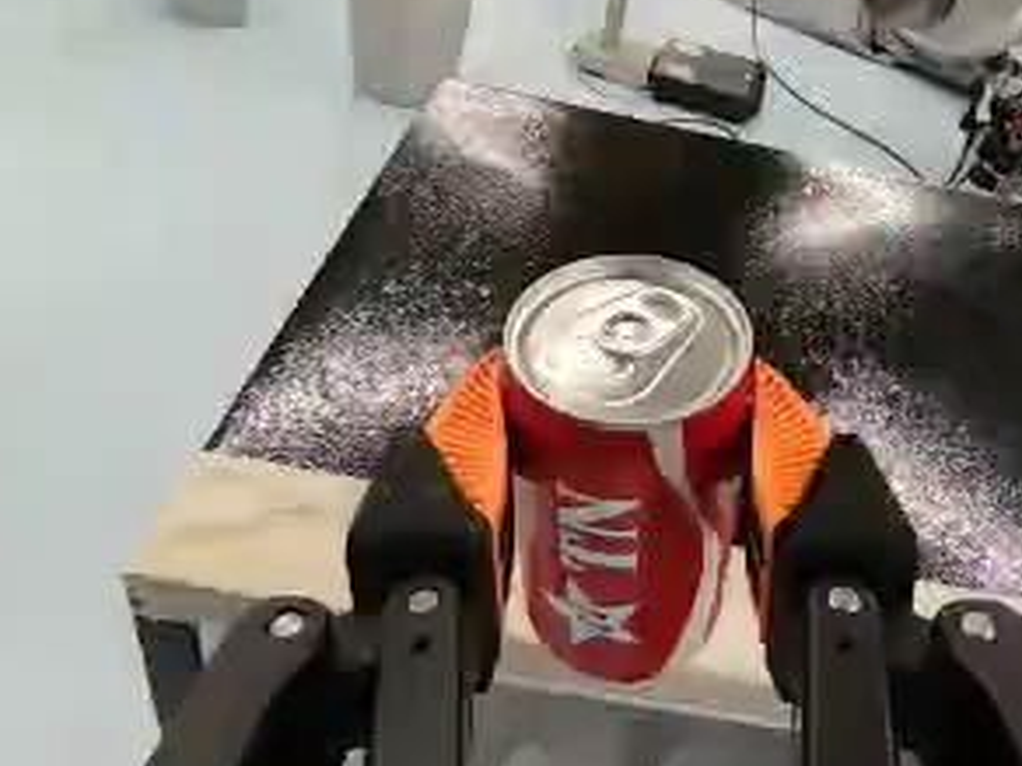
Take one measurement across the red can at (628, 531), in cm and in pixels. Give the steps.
Physical size: about 11.6 cm
Edge pixels: (628, 257), (628, 680)
Size in pixels = 680 - 257 = 423 px
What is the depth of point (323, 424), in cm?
32.4
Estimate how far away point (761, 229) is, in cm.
50.2
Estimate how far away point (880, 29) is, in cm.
314.6
